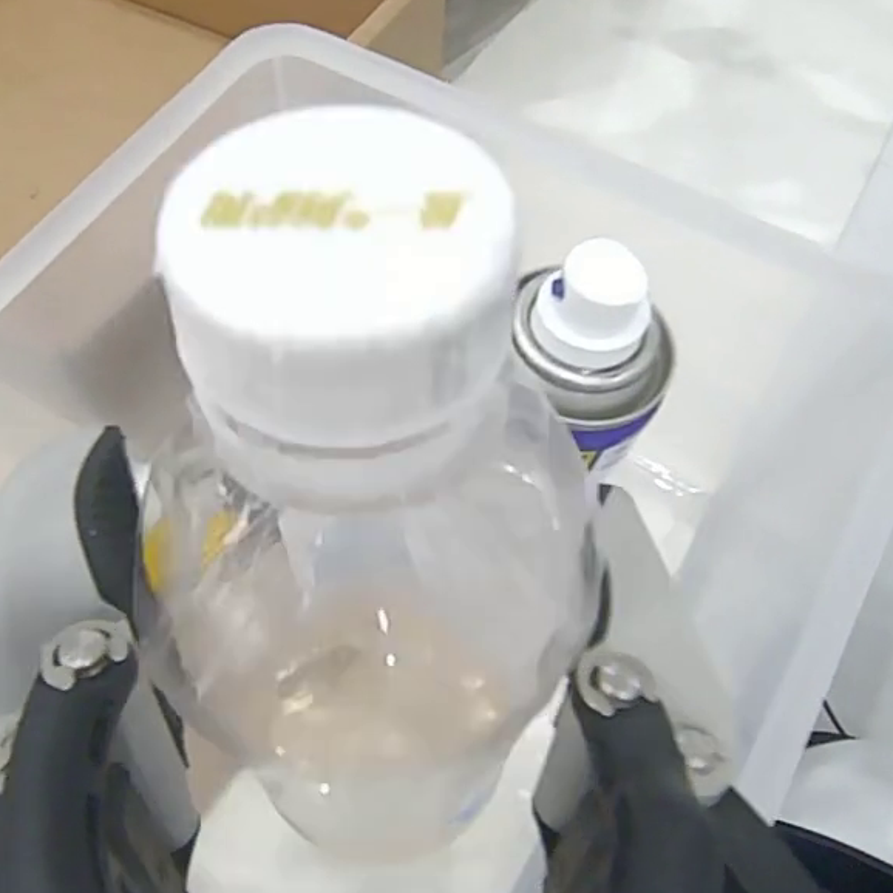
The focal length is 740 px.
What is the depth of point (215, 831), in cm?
21.0
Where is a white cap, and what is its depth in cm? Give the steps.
Location: (590, 314)
Opposite edges: (555, 356), (638, 260)
Span in pixels = √((638 − 555)² + (356 − 260)²) = 127 px
Physical span ≈ 2.4 cm
Distance from the camera = focal length × physical span ÷ span in pixels = 740 × 2.4 ÷ 127 = 14.0 cm
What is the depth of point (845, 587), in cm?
13.9
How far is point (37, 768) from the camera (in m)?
0.079
